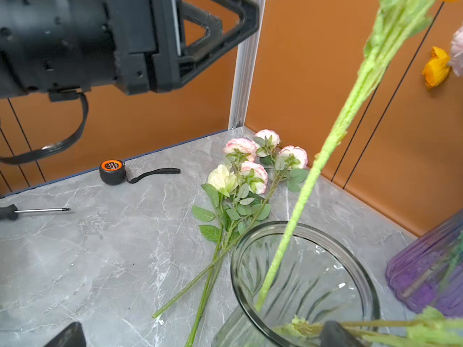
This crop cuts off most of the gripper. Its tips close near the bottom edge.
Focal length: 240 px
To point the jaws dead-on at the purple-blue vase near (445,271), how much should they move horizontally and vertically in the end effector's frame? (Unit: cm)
right by 34.4 cm and down by 14.9 cm
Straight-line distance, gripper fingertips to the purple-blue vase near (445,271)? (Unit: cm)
about 42.0 cm
